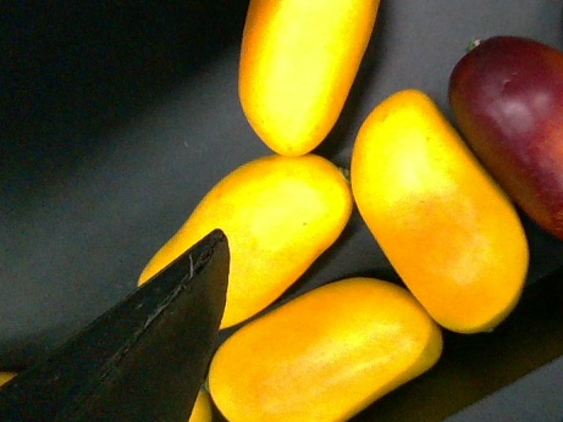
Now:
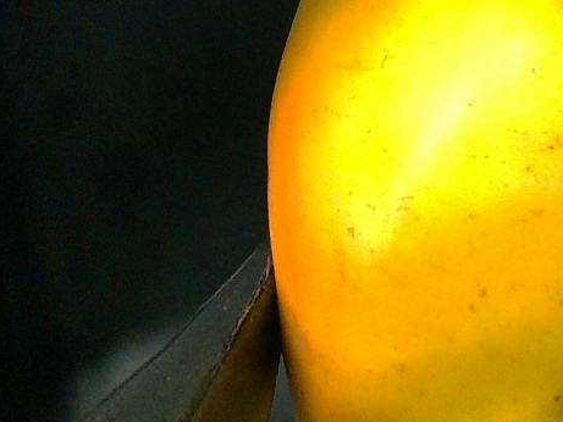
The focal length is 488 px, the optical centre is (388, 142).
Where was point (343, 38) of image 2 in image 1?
moved
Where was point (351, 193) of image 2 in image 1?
moved
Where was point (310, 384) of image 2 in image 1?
moved
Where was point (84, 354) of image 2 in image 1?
out of view
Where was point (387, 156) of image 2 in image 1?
moved
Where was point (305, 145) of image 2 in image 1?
moved
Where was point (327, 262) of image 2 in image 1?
moved
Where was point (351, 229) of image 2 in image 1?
moved
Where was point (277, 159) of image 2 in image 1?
moved
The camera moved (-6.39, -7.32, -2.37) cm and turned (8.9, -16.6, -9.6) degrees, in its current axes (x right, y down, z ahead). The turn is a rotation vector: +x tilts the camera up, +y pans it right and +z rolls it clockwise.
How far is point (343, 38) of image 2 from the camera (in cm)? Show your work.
Same point in image 1: it moved, so can't triangulate
Depth by eye ≈ 6.6 cm
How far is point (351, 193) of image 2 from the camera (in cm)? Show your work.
Same point in image 1: it moved, so can't triangulate
Depth by eye ≈ 6.3 cm
